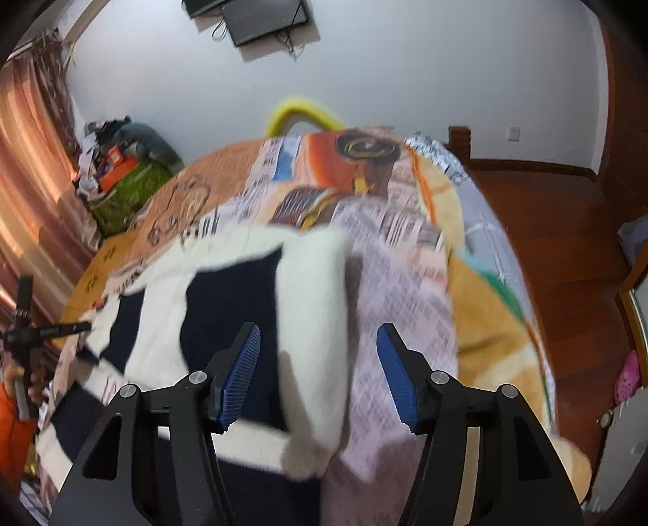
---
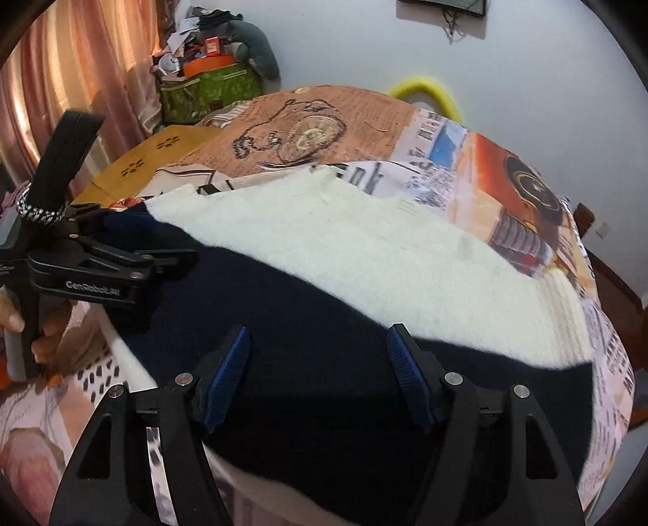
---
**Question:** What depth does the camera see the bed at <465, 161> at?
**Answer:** ~0.358 meters

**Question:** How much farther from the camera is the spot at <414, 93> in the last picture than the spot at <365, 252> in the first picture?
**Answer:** 0.715 meters

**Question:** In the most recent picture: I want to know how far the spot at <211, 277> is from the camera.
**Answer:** ~0.155 meters

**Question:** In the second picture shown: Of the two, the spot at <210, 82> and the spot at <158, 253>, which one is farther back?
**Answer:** the spot at <210, 82>

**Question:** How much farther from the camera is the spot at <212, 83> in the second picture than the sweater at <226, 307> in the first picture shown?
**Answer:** 0.803 meters

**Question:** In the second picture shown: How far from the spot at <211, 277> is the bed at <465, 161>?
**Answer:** ~0.437 meters

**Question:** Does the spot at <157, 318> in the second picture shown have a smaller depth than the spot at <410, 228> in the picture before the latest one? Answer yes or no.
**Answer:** yes

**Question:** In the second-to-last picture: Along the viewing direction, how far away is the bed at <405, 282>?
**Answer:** ~0.168 meters

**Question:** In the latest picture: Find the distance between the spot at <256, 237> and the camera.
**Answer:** ~0.185 meters

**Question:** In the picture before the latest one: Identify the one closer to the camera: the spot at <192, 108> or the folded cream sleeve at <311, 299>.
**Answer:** the folded cream sleeve at <311, 299>

